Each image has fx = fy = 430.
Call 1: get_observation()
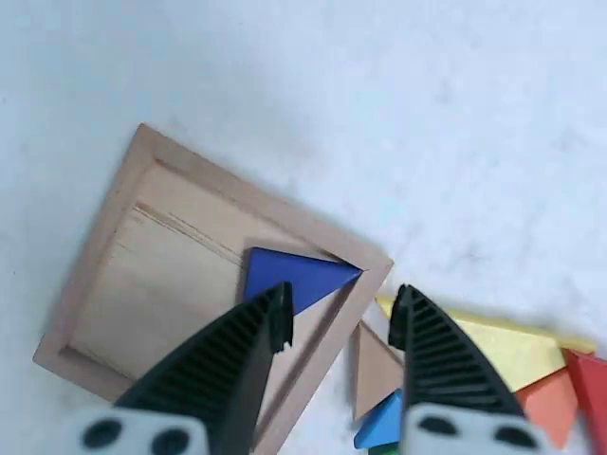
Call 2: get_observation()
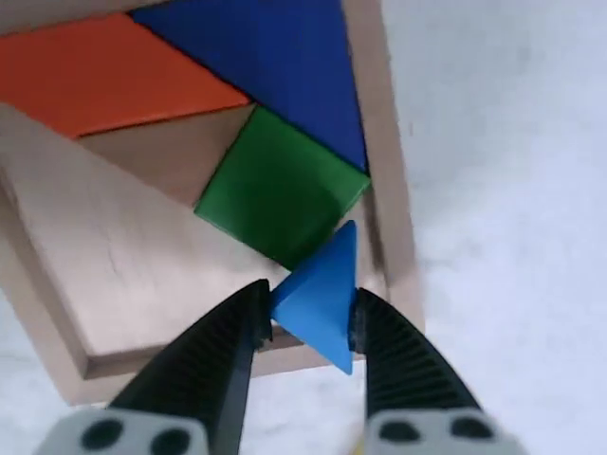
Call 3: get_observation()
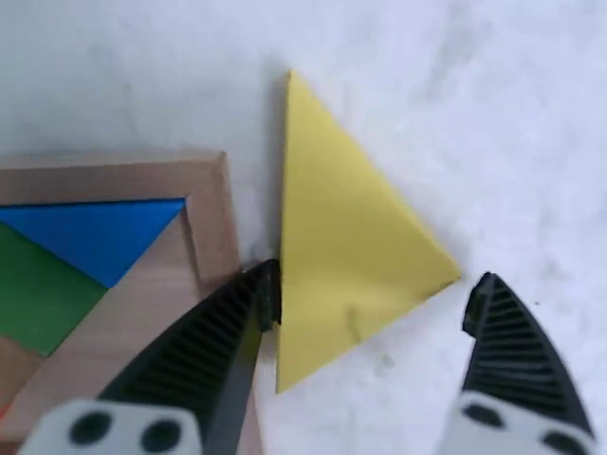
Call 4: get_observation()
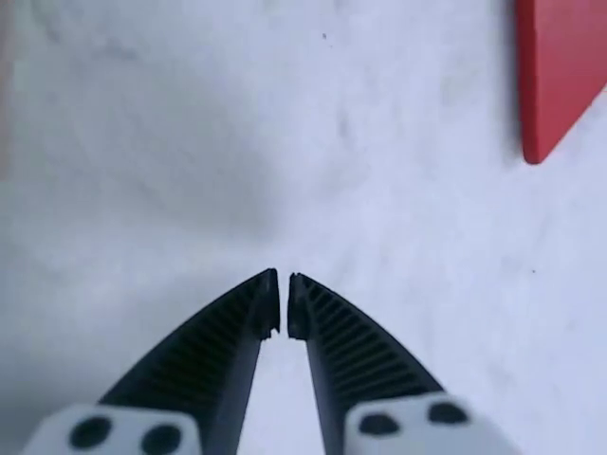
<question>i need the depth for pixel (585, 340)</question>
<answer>159 millimeters</answer>
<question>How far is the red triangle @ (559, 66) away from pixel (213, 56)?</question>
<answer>102 millimeters</answer>
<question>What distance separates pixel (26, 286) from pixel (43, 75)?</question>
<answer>72 millimeters</answer>
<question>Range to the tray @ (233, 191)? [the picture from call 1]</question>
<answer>196 millimeters</answer>
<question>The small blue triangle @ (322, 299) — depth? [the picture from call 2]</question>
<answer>118 millimeters</answer>
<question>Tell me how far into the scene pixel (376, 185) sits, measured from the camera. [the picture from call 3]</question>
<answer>115 millimeters</answer>
